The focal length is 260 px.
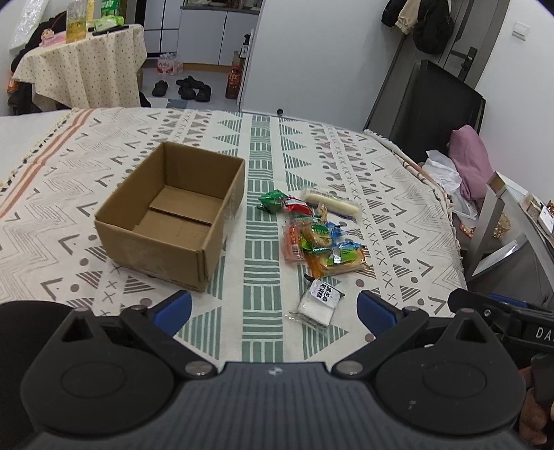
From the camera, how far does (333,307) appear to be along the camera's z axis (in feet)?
1.108

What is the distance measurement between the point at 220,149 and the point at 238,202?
0.800ft

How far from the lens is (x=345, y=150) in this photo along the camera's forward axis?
680 mm

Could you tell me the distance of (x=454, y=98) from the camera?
67.0cm

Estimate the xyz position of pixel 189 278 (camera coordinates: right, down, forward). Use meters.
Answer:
(-0.101, 0.056, 0.292)

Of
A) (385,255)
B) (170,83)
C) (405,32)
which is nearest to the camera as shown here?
(385,255)

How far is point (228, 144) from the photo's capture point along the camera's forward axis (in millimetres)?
598

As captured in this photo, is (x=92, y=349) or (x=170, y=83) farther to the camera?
(x=170, y=83)

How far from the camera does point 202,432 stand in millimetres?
38

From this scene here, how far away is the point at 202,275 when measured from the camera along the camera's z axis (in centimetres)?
28.9

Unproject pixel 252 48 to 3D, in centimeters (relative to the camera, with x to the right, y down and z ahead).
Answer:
(-13.4, -110.0, 127.4)

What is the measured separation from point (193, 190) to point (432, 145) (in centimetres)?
80.4

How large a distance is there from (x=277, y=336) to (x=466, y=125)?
3.089ft

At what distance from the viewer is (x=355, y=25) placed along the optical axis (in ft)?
3.723

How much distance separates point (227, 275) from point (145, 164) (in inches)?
8.17

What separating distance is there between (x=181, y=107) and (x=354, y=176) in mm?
1514

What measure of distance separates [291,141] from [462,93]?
2.295 feet

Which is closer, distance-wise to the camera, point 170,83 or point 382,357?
point 382,357

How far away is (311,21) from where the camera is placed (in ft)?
3.716

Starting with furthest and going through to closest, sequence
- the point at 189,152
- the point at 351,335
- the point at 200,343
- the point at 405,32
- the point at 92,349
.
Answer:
the point at 405,32
the point at 189,152
the point at 351,335
the point at 200,343
the point at 92,349

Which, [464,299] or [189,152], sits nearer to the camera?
[464,299]

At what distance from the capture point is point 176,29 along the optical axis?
216.3 cm

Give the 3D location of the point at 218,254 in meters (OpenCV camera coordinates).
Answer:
(-0.073, 0.030, 0.330)
